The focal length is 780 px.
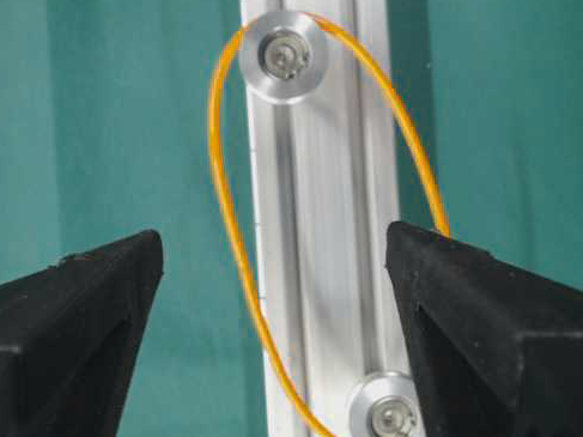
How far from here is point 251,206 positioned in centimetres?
34.3

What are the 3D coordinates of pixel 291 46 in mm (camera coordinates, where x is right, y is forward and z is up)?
(0, 279, 62)

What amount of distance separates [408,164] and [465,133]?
2.8 cm

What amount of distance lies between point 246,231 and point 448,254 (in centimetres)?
22.6

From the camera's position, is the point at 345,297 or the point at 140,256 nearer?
the point at 140,256

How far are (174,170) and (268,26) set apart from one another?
0.09 meters

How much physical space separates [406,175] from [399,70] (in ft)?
0.15

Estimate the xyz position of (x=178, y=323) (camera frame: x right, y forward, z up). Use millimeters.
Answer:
(-50, 344, -47)

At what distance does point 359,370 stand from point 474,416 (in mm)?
195

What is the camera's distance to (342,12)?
32.2 centimetres

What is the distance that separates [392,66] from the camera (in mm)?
345

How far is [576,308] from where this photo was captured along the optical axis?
9.5 centimetres

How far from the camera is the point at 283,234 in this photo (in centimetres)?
31.8

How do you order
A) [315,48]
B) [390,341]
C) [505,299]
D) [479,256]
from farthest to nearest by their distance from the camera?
[390,341]
[315,48]
[479,256]
[505,299]

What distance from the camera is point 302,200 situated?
1.051 ft

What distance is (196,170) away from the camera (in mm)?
344

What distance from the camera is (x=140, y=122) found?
1.123 feet

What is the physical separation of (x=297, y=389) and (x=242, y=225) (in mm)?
77

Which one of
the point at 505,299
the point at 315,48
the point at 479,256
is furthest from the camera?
the point at 315,48

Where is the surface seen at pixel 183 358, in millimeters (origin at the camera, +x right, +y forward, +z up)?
(-48, 344, -62)

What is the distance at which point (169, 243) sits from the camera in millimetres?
344

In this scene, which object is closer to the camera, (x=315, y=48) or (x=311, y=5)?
(x=315, y=48)

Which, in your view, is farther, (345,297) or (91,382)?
(345,297)
